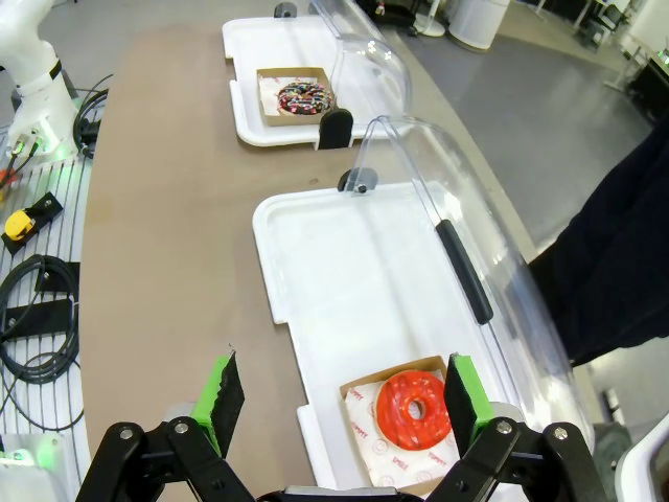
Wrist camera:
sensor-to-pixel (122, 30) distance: 1545 millimetres
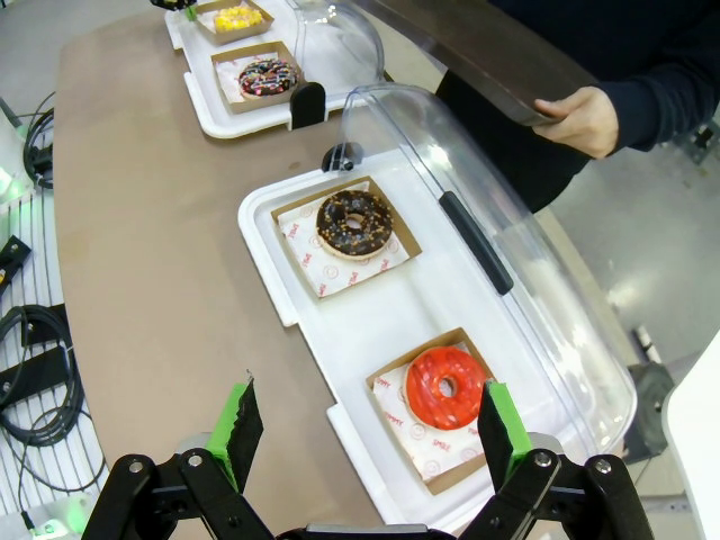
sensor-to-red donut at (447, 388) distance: 431 millimetres
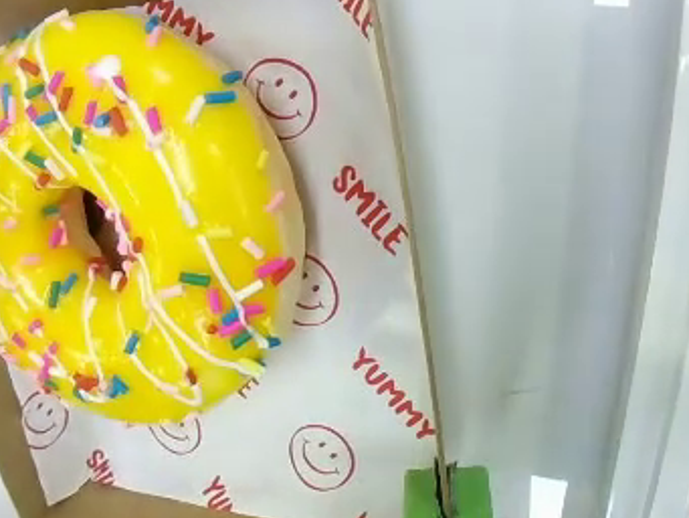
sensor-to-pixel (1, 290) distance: 157 millimetres
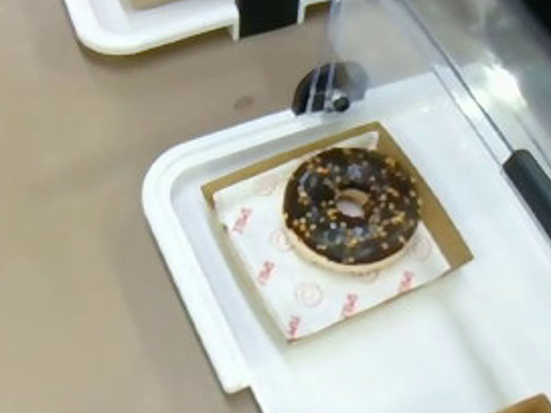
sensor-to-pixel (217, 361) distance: 437 millimetres
